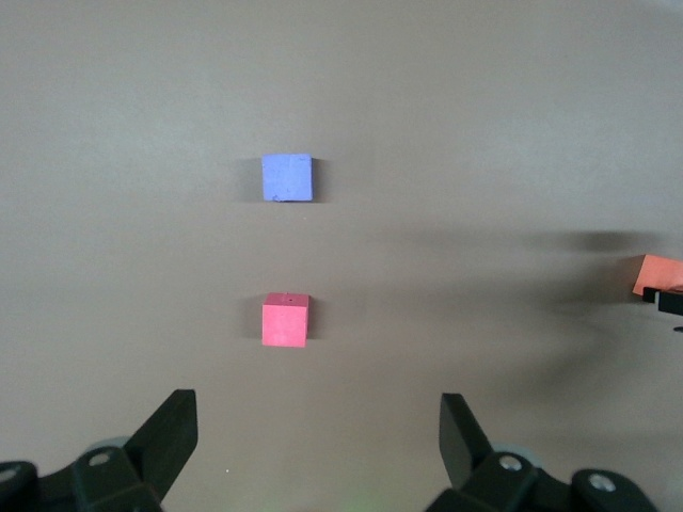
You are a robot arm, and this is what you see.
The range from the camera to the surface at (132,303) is 61 centimetres.
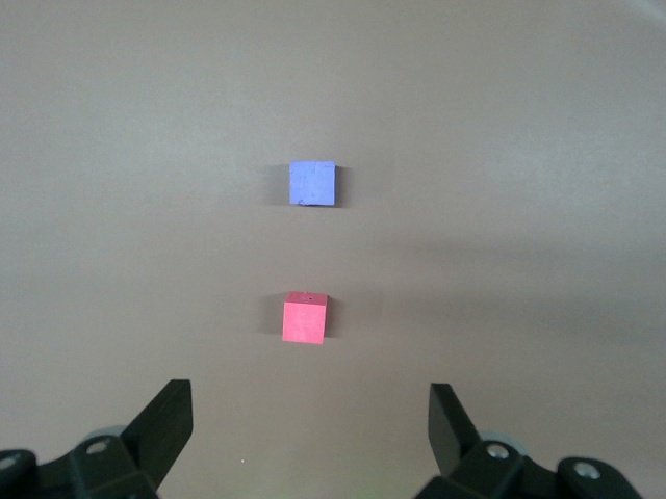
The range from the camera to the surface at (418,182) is 61 centimetres.
